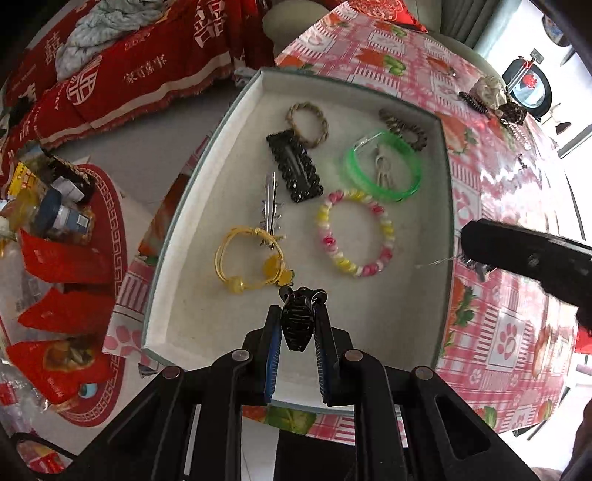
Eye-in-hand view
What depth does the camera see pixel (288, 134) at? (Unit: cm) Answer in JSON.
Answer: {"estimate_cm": 19.4}
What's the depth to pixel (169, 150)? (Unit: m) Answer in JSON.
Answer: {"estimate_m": 0.791}
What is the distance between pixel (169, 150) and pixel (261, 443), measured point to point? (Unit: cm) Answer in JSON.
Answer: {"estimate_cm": 120.9}
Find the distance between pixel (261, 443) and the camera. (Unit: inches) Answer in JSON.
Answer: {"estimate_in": 23.5}
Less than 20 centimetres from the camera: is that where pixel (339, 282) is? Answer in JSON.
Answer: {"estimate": true}
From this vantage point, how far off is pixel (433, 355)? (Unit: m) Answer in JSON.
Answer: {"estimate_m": 0.135}
